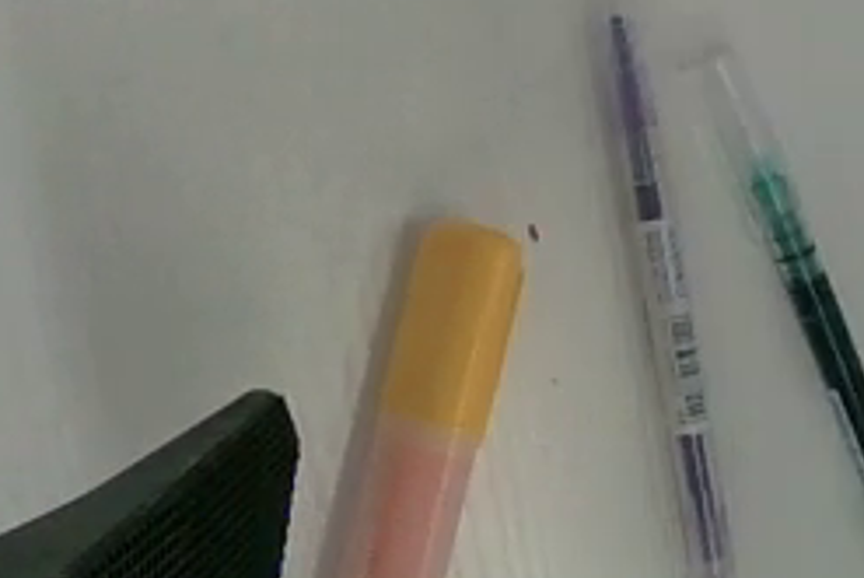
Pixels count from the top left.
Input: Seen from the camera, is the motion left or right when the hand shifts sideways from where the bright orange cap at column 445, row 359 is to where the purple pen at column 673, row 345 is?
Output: Right.
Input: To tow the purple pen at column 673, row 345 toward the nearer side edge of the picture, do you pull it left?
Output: No.
